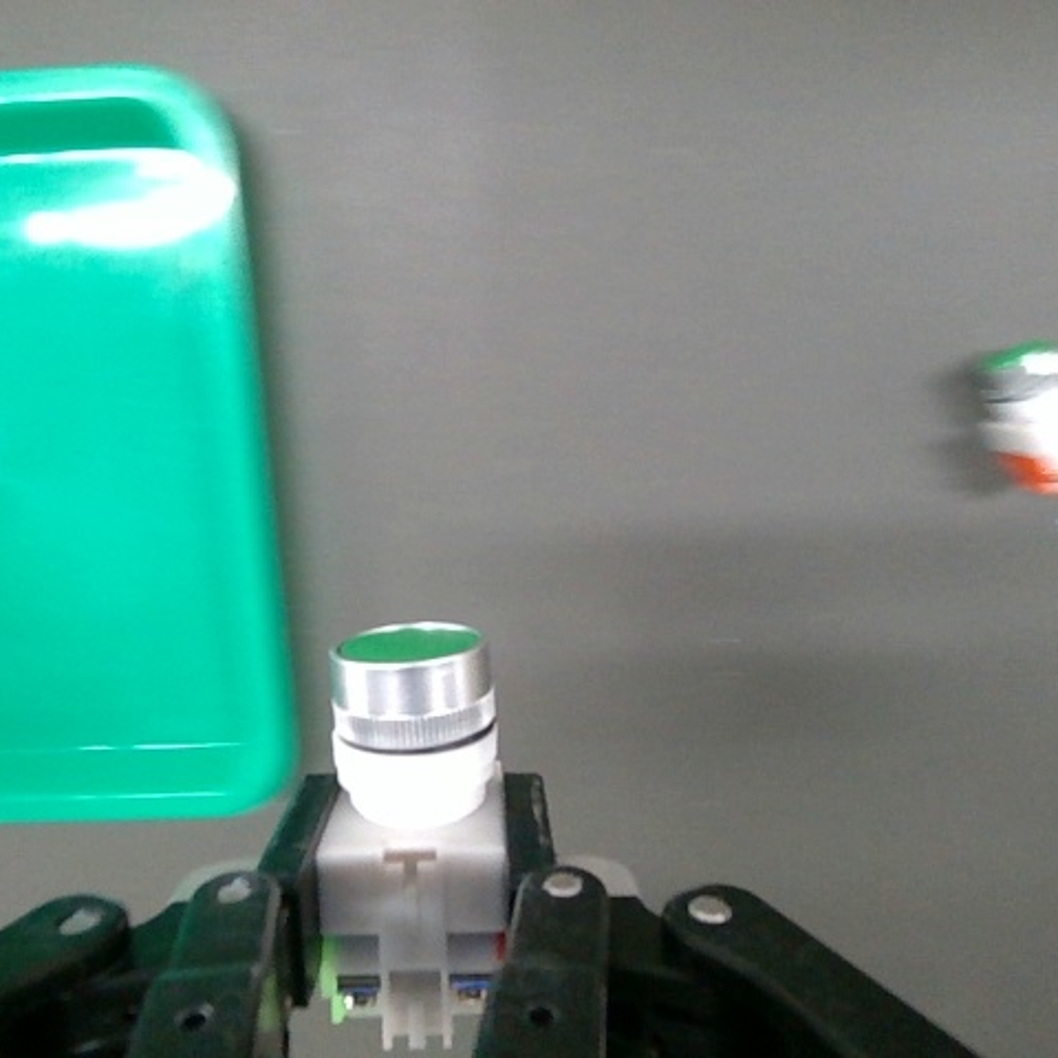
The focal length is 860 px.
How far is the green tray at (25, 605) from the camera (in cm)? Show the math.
True size ≈ 33.5 cm
Opposite edges: (16, 72), (29, 819)
Size in the image = sqrt((29 - 16)^2 + (819 - 72)^2) = 747 px
Distance = focal length * true size / size in the image = 860 * 33.5 / 747 = 38.6 cm
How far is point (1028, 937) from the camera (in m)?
0.444
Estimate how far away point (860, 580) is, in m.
0.404
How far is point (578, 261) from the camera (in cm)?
37.6
